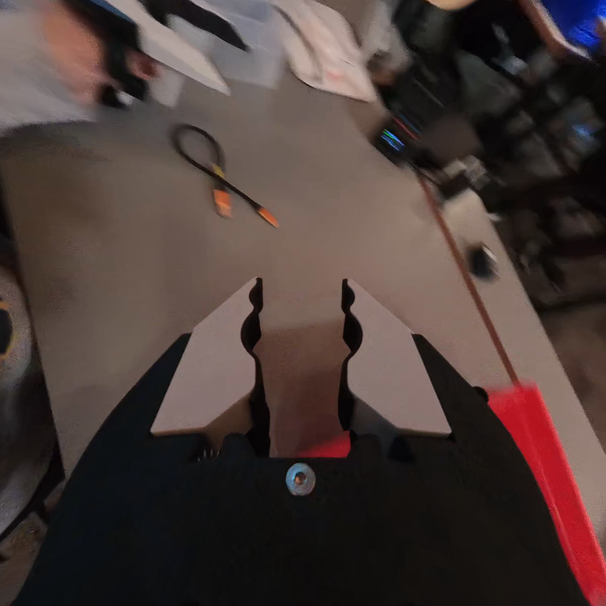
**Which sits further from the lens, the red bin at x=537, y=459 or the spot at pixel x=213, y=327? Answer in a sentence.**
That would be the red bin at x=537, y=459.

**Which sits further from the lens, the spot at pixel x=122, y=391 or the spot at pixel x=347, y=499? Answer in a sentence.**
That would be the spot at pixel x=122, y=391.

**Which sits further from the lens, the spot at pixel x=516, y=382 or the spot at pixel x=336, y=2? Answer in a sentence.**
That would be the spot at pixel x=336, y=2.

